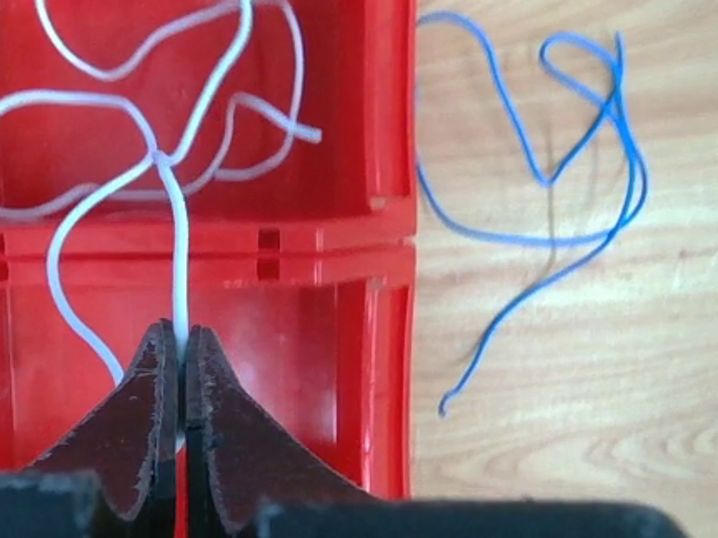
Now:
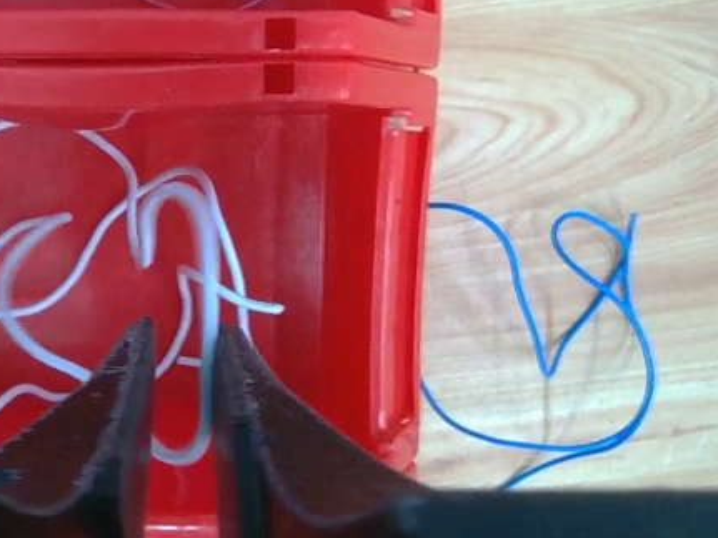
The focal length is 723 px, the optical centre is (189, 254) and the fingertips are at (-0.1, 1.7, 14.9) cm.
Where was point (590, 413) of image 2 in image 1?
[595, 233]
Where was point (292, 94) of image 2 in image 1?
out of view
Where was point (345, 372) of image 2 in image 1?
[348, 160]
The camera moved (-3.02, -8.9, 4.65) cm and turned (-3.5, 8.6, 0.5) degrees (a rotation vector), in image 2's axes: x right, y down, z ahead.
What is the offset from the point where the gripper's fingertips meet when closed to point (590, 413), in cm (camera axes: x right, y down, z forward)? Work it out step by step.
Match in image 1: (595, 233)
Lens distortion: small
Corrected for the turn = (595, 233) rotated by (3.5, -8.6, -0.5) degrees = (463, 189)
Shift in y = 189 - 413 = -224 px
Pixels from centre = 189 - 254 = -65 px
Depth = (focal length * move down - pixels from centre * move ahead) / shift = (723 * (-8.9) - (-65) * 4.65) / (-224) = (-6434.7 - (-302.25)) / (-224) = -6132.45 / (-224) = 27.4 cm
Right of the camera: about 15.4 cm
Down from the camera: about 6.1 cm
From the fingertips = (right, down, depth) - fingertips = (15.4, 6.1, 27.4) - (-0.1, 1.7, 14.9) = (15.5, 4.4, 12.5) cm
Between the fingers? no
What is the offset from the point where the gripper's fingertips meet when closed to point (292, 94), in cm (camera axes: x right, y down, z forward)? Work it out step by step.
Match in image 1: out of view, so can't triangulate
Estimated depth: about 16.3 cm
Right of the camera = (x - centre x) * depth / focal length = (292 - 189) * 16.3 / 723 = 2.3 cm
Down from the camera = (y - centre y) * depth / focal length = (94 - 254) * 16.3 / 723 = -3.6 cm
From the fingertips = (right, down, depth) - fingertips = (2.3, -3.6, 16.3) - (-0.1, 1.7, 14.9) = (2.4, -5.3, 1.4) cm
Between the fingers? no
